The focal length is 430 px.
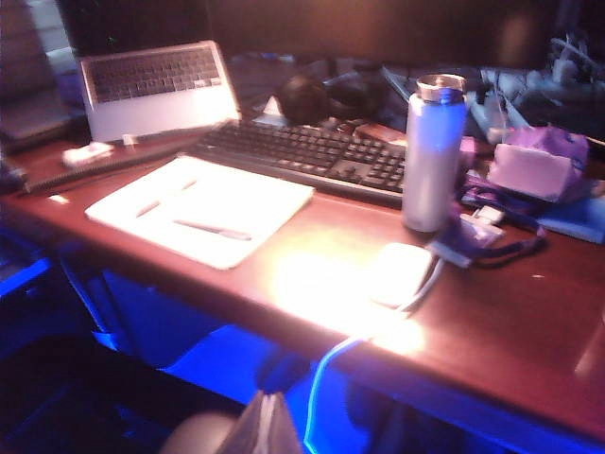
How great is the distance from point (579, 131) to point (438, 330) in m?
0.536

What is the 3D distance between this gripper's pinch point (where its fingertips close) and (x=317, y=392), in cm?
42.3

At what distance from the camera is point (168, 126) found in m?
0.949

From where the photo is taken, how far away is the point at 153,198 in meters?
0.712

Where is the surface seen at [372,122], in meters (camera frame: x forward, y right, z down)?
(0.879, 0.128, -0.216)

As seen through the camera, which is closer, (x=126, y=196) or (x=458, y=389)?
(x=458, y=389)

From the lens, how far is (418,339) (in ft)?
1.460

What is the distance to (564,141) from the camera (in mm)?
626

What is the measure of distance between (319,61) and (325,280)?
2.262 feet

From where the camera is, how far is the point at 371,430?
117.9 cm

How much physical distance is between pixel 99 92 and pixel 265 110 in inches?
14.50

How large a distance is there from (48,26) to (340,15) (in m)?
0.940

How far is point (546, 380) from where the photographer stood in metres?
0.395

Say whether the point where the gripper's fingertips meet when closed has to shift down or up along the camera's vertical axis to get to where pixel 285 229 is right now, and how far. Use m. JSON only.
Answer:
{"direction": "up", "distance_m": 0.036}

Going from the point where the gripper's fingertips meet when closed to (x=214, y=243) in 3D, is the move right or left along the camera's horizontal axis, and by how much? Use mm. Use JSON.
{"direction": "left", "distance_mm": 126}

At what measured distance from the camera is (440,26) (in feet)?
2.541

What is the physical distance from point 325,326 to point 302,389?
3.162ft

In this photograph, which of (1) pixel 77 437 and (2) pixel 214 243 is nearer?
(2) pixel 214 243

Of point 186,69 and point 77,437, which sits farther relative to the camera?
point 186,69

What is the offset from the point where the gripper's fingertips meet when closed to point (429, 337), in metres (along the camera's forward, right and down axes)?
(0.351, 0.133, 0.075)

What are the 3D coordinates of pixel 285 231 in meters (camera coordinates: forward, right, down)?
(0.625, -0.036, 0.005)

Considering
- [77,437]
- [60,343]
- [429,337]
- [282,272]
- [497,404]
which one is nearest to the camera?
[497,404]

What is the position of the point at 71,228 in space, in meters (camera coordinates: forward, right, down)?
(0.667, -0.370, 0.000)

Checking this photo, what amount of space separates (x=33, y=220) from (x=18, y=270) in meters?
0.178

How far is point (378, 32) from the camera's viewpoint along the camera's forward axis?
833 mm

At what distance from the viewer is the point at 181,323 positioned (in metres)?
1.398

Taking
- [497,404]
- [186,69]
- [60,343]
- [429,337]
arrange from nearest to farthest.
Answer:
[497,404]
[429,337]
[60,343]
[186,69]
